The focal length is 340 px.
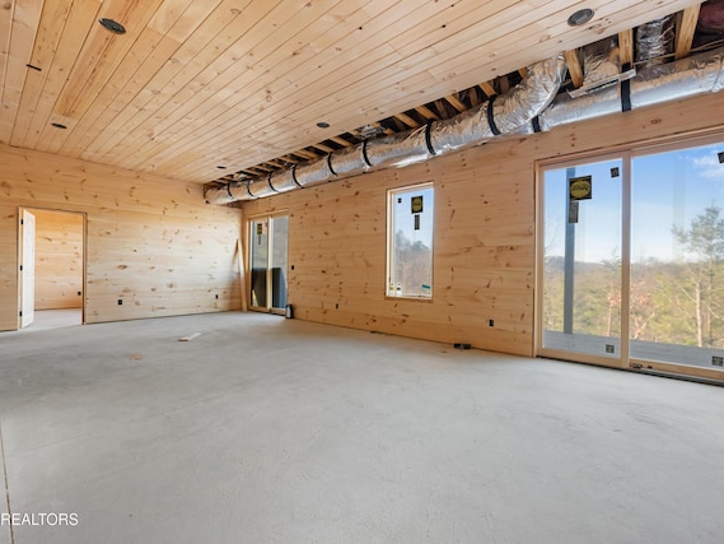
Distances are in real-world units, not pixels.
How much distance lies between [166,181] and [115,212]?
109cm

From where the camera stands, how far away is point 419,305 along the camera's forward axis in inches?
192

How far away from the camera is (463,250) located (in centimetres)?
439

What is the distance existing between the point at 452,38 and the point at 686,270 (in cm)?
295

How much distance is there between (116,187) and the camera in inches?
249

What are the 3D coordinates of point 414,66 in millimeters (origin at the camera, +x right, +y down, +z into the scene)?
(452, -1759, 2905)

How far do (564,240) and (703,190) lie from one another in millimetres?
1176

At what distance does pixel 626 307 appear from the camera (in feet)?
10.8

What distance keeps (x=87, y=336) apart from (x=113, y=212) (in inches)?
98.3

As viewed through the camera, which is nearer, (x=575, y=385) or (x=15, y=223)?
(x=575, y=385)

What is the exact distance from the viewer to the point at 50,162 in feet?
18.6

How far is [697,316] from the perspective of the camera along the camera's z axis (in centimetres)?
300

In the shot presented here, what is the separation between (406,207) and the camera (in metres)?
5.25

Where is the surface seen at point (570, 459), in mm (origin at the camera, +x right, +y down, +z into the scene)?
(1096, 980, 1751)

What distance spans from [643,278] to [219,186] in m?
7.35

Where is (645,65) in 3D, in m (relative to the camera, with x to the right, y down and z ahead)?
(2.36, -1.72, 2.76)

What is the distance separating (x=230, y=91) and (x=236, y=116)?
61 centimetres

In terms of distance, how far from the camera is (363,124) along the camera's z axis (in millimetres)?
4110

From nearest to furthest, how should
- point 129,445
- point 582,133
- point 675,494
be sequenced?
point 675,494 → point 129,445 → point 582,133

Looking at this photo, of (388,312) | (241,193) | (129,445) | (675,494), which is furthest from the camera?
(241,193)

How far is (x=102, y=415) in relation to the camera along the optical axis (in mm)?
2302

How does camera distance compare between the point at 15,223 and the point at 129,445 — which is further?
the point at 15,223

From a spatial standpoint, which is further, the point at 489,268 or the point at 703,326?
the point at 489,268
